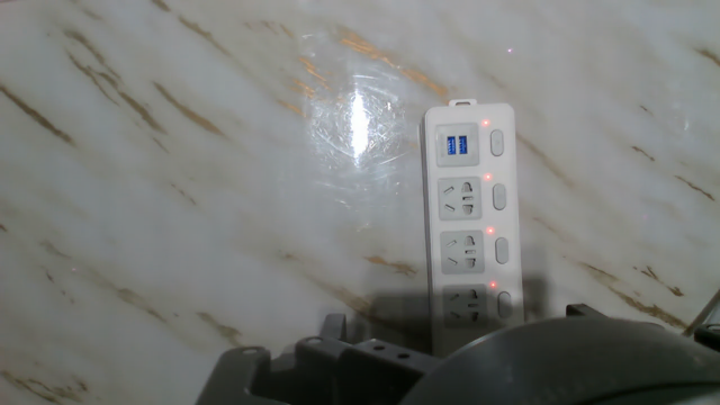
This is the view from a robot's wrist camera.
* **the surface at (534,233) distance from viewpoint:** 16.8 in
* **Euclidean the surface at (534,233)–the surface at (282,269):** 8.4 in
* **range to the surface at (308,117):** 16.8 in
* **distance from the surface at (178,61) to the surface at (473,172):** 10.2 in
